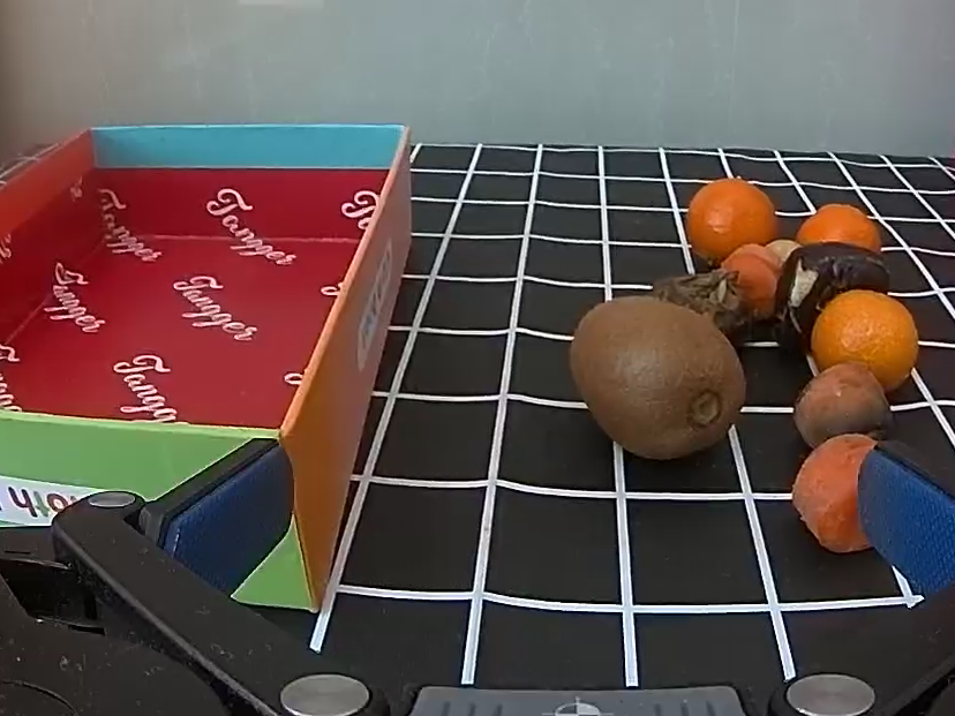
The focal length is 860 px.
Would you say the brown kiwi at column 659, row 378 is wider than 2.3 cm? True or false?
True.

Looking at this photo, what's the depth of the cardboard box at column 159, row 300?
Approx. 34.3 cm.

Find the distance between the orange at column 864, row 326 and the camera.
Approx. 29.3 cm.

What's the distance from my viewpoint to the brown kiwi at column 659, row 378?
Approx. 24.9 cm.

